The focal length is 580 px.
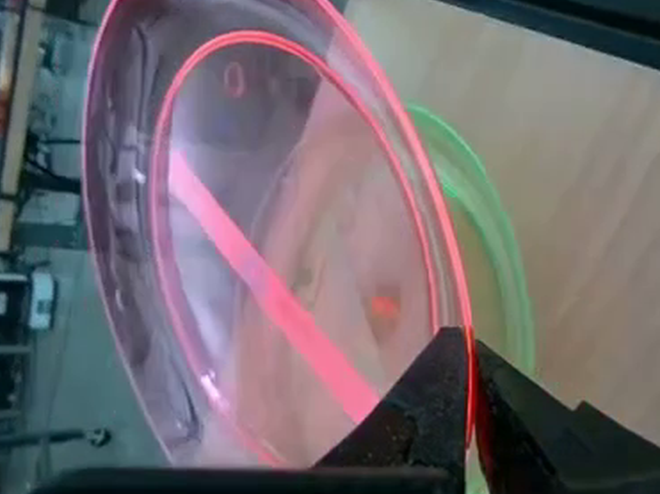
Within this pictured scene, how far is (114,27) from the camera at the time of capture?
174mm

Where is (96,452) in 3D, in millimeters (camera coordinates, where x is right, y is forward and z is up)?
(-1440, 3797, -1289)

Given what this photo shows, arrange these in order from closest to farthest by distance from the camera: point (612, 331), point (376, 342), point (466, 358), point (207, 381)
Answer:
point (466, 358)
point (612, 331)
point (376, 342)
point (207, 381)

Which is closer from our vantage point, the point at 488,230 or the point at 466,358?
the point at 466,358

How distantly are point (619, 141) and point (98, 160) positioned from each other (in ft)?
0.53

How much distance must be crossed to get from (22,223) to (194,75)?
256.3 centimetres

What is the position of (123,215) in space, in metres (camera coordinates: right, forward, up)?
(-0.069, 0.207, 0.011)

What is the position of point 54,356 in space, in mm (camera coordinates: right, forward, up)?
(-2238, 5034, -901)

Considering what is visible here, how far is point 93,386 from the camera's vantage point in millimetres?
4059

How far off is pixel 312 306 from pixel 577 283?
0.07 meters

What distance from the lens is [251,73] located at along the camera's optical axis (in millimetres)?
163

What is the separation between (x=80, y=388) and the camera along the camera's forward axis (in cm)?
431.6

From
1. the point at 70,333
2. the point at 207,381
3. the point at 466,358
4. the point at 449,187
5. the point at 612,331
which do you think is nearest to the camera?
the point at 466,358

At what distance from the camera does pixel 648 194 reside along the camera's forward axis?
11.9cm

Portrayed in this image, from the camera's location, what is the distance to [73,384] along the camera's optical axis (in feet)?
14.84

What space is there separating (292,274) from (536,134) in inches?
3.08

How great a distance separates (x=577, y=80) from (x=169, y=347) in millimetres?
153

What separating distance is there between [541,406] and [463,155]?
108 mm

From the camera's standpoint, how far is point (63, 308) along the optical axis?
5091 mm

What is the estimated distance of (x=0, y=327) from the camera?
522.1 cm

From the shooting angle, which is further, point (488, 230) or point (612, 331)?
point (488, 230)

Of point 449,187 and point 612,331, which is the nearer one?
point 612,331

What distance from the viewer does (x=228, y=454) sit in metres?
0.18
